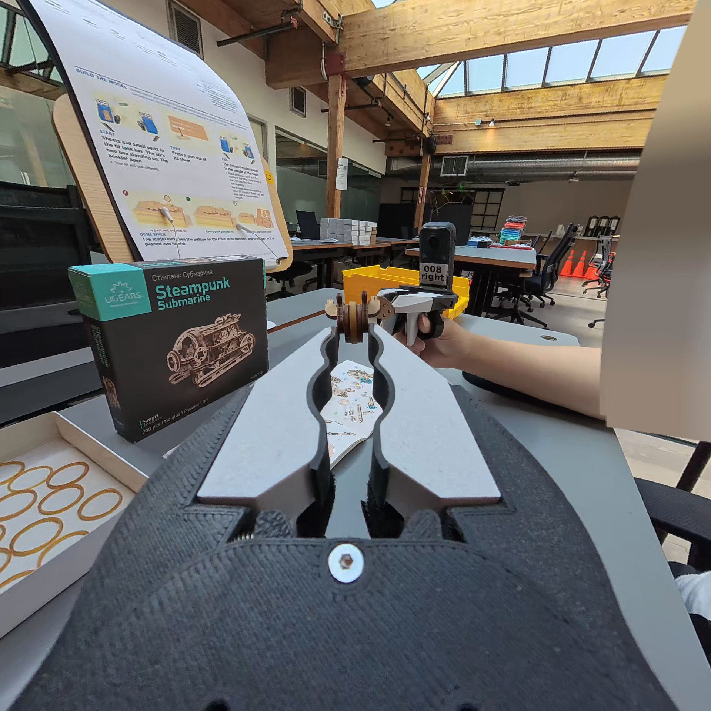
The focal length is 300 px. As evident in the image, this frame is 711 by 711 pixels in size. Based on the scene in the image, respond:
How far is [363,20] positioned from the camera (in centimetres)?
382.0

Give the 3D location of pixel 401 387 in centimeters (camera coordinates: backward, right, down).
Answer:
(-9.4, 1.4, 1.0)

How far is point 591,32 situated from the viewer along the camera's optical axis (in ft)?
10.11

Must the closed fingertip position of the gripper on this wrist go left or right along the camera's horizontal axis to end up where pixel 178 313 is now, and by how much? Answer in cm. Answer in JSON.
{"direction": "left", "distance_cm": 18.1}

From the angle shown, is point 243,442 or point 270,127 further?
point 270,127

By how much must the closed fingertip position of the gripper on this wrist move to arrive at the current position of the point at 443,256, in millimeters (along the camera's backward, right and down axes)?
(-238, 116, -116)

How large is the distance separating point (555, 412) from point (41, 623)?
52.0cm

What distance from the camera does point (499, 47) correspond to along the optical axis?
3415 millimetres

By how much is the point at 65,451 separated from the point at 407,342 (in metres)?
0.36

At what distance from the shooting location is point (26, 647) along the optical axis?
0.530 feet

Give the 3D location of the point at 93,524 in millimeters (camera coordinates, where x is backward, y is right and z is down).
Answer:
(-224, -197, 127)

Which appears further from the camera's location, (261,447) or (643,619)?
(643,619)

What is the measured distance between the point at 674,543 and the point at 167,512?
165.3 centimetres

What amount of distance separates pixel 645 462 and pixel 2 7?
586.0 centimetres

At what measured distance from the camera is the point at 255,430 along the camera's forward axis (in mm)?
80

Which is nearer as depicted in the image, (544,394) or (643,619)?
(643,619)

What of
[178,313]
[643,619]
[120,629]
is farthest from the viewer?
[178,313]

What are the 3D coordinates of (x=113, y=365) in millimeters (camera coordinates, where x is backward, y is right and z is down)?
(-268, -217, 9)

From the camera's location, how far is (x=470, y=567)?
0.05m

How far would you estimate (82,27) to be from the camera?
379 mm

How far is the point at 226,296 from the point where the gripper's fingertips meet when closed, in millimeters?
256

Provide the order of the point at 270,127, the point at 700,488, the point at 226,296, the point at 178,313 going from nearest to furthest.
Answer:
the point at 178,313 < the point at 226,296 < the point at 700,488 < the point at 270,127

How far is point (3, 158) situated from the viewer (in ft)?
9.15

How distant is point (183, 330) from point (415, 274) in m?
0.69

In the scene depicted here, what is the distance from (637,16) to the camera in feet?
9.46

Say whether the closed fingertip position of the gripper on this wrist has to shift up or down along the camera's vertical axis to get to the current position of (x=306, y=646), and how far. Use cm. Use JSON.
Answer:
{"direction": "down", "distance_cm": 5.5}

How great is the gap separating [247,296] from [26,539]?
28.2cm
